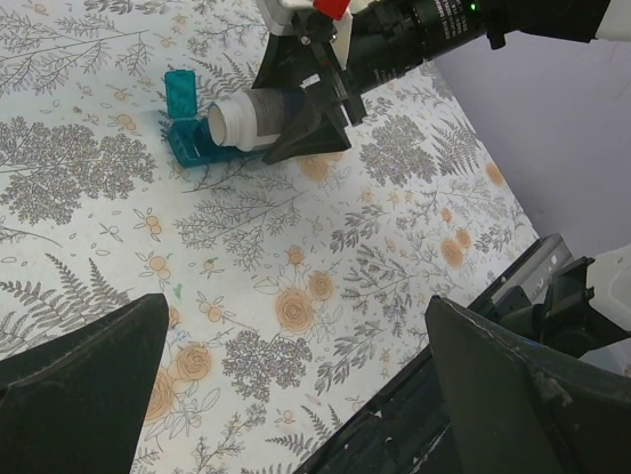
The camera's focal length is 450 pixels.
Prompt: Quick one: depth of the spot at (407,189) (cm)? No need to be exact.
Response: 57 centimeters

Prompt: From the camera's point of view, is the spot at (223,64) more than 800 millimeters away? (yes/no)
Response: no

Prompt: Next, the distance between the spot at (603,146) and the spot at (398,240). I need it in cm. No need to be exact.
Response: 38 centimeters

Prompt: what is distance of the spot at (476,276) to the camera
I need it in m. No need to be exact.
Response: 0.58 meters

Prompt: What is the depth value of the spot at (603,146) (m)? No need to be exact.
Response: 0.67 meters

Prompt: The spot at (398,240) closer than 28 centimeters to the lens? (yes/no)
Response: no

